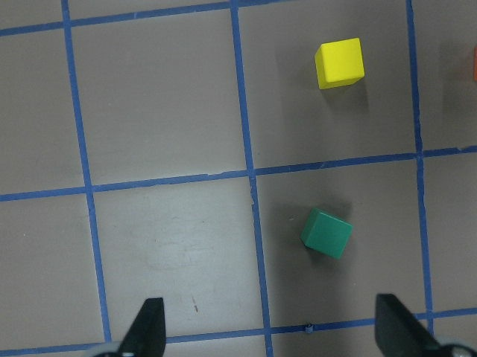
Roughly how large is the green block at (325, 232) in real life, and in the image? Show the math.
Real span ≈ 6.3 cm
Endpoints: (304, 224), (348, 242)
Span in pixels = √((348 - 304)² + (242 - 224)²) = 48 px
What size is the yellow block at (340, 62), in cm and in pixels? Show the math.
Real span ≈ 6.5 cm
Endpoints: (315, 67), (363, 59)
Span in pixels = √((363 - 315)² + (67 - 59)²) = 49 px
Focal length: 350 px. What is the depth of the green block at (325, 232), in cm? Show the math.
Depth = focal length · real span / span in pixels = 350 · 6.3 / 48 = 45.9 cm
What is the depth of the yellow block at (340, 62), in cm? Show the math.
Depth = focal length · real span / span in pixels = 350 · 6.5 / 49 = 46.4 cm
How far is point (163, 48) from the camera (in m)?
0.498
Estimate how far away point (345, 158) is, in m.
0.503
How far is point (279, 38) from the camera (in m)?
0.494
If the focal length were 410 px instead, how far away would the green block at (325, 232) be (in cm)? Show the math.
Depth = focal length · real span / span in pixels = 410 · 6.3 / 48 = 53.8 cm
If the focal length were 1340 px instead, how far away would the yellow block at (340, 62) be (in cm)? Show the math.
Depth = focal length · real span / span in pixels = 1340 · 6.5 / 49 = 177.8 cm
